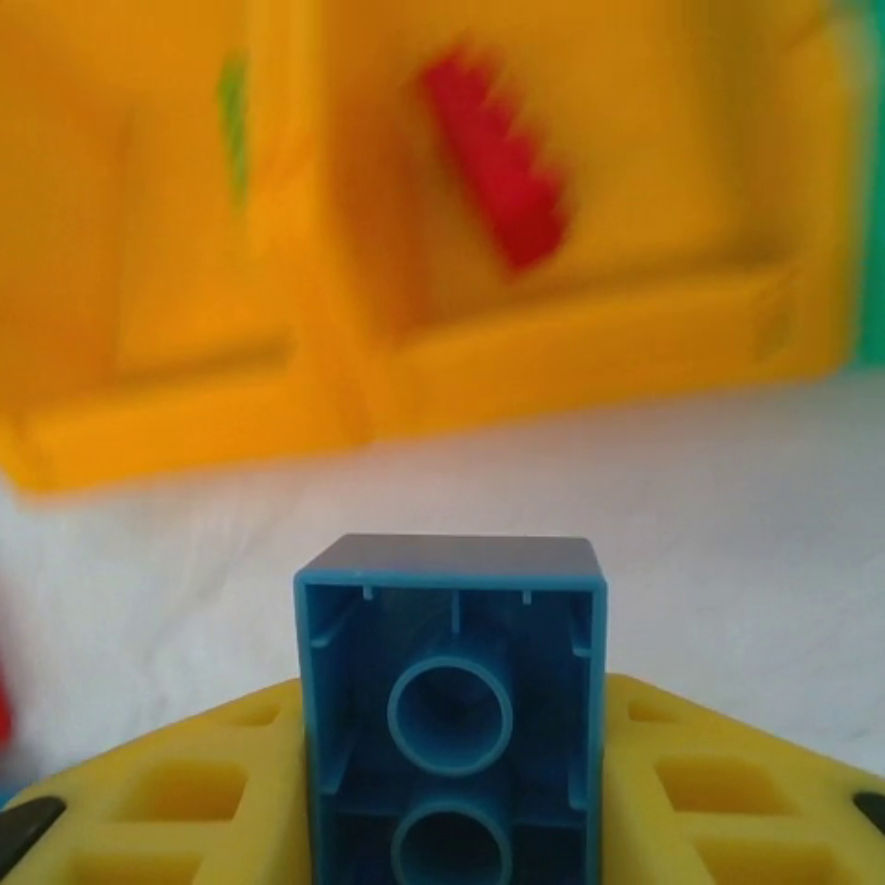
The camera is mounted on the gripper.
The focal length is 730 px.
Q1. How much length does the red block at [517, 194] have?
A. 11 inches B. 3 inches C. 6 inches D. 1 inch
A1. B

